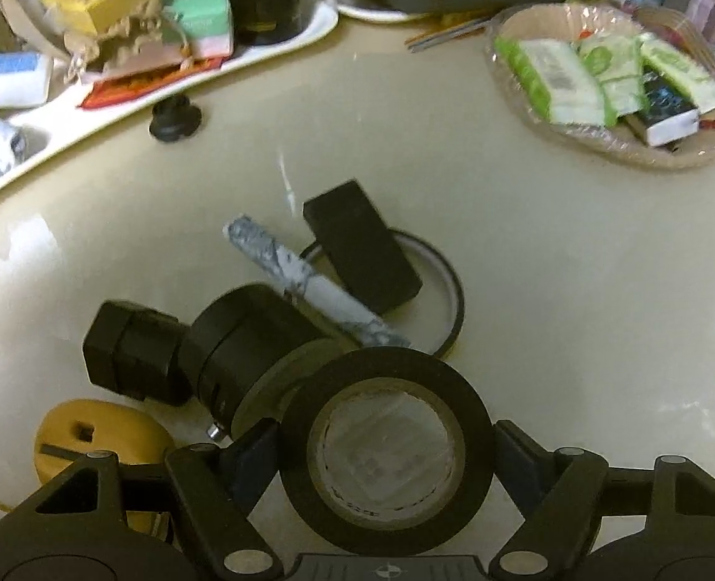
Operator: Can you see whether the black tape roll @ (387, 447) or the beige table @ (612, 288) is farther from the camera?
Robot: The beige table is the more distant one.
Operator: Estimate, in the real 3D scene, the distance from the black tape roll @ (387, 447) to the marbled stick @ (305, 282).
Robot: roughly 85 mm
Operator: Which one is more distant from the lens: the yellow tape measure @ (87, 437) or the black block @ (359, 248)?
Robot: The black block is the farther one.
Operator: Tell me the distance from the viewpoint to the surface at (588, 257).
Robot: Approximately 251 mm.
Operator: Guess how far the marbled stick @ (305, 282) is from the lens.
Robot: That's 221 mm.
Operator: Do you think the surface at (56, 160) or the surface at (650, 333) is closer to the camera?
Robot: The nearer one is the surface at (650, 333).
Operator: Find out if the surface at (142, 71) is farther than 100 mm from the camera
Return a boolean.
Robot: True
